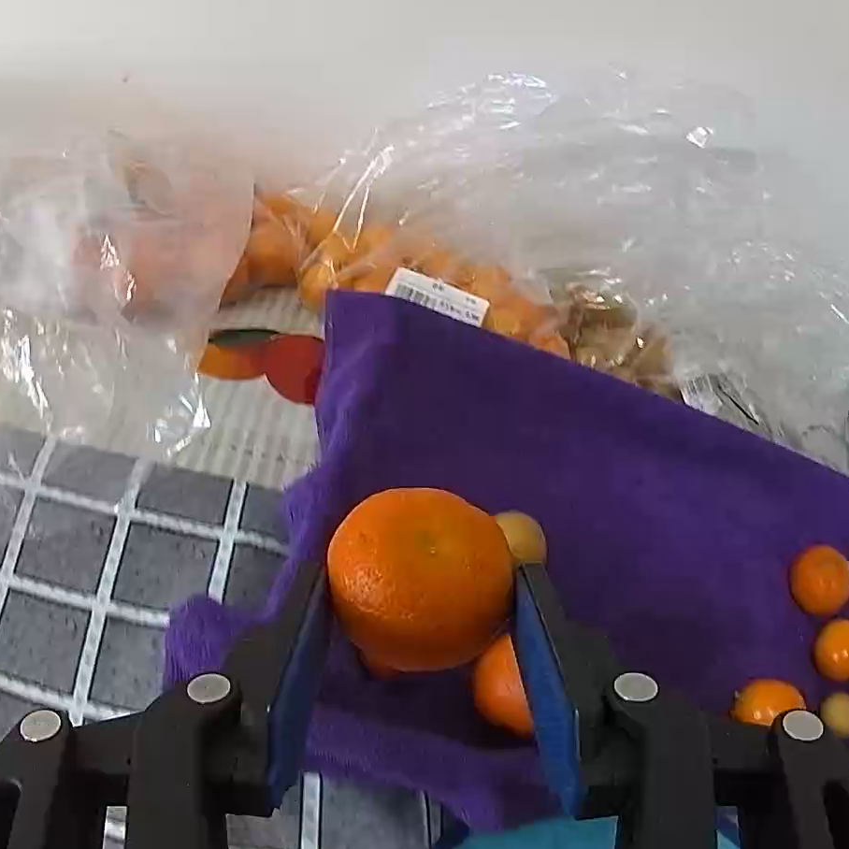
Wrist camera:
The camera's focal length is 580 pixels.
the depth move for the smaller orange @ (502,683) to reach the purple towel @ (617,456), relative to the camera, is farther
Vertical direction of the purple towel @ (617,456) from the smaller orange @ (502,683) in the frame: up
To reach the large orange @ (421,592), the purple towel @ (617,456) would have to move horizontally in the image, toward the left.
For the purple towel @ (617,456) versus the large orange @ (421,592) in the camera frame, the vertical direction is up.
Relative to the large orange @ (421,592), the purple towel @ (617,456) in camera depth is farther.
